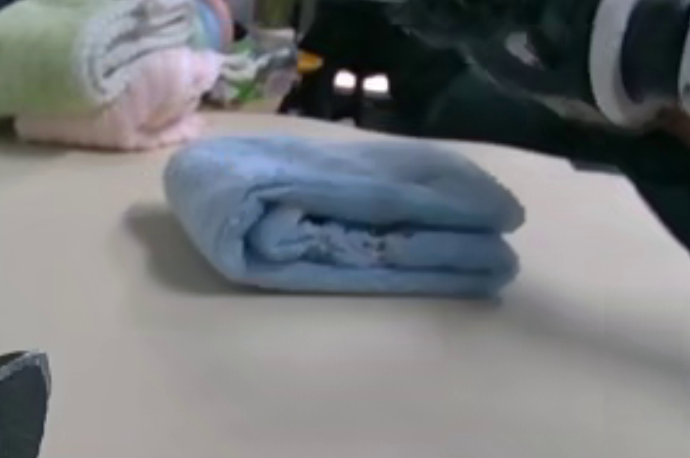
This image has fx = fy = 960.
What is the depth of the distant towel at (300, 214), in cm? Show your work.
Real size ≈ 16.8 cm
Edges: (170, 209), (523, 223)
Size in pixels = √((523 − 170)² + (223 − 209)²) = 353 px
Depth = focal length × real size ÷ size in pixels = 960 × 16.8 ÷ 353 = 45.7 cm
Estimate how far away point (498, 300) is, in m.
0.439
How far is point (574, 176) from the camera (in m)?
0.676
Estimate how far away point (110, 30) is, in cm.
58.4
